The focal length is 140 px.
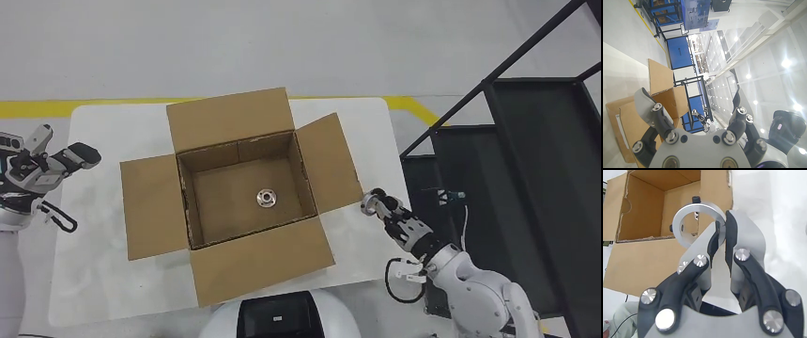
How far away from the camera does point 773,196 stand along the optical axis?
0.34 metres

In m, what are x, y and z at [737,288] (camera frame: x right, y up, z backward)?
(0.020, -0.021, -0.092)

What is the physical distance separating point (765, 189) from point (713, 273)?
29.1cm

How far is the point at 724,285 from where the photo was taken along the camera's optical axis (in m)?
0.42

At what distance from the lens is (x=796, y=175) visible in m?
0.30

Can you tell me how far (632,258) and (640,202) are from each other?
0.22 metres

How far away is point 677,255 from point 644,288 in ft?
0.34

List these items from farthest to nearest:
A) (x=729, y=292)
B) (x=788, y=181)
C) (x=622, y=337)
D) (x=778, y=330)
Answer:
(x=622, y=337) > (x=729, y=292) > (x=788, y=181) > (x=778, y=330)

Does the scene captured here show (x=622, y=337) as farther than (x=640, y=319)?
Yes

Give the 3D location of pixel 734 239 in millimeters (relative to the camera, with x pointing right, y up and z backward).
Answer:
(20, 10, -102)

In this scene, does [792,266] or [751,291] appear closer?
[751,291]

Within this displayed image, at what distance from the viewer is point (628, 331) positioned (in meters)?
0.89

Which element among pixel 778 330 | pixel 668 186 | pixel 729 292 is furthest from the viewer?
pixel 668 186

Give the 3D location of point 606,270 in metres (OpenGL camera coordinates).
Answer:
(-0.269, -0.043, -0.427)

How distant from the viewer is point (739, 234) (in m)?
0.10

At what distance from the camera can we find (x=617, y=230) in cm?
44.4

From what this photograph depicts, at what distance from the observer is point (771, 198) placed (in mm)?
343

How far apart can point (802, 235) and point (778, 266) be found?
9.7 cm

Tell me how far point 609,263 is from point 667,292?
0.43 meters

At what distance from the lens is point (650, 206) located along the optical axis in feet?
1.70

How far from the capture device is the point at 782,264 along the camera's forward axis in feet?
1.09

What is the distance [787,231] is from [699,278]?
0.32 metres

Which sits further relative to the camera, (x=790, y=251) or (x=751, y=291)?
(x=790, y=251)
